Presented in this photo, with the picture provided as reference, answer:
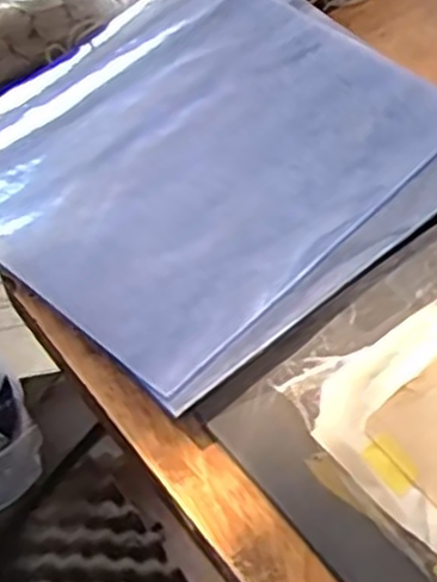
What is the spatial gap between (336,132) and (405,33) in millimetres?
178

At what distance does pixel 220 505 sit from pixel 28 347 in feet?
3.147

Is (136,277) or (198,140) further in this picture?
(198,140)

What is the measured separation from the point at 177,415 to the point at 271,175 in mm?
177

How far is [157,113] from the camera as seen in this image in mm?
587

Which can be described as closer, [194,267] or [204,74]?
[194,267]

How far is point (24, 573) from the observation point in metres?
1.247

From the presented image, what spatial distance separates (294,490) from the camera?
0.414 metres

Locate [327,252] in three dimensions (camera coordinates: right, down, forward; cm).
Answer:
(6.8, -2.5, 49.5)

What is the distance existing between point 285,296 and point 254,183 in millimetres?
91

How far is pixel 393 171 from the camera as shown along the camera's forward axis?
529 millimetres

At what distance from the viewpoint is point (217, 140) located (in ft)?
1.825

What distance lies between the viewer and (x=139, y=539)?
4.186 ft

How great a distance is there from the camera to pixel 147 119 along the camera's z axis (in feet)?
1.921

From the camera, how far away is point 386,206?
51.6 cm

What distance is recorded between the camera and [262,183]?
0.528 meters

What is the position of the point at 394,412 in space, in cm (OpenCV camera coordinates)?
(9.4, 6.4, 42.9)

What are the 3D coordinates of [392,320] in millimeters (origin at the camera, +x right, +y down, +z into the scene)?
(102, 17, 468)

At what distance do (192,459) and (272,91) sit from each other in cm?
27.7

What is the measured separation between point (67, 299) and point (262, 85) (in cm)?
21.5
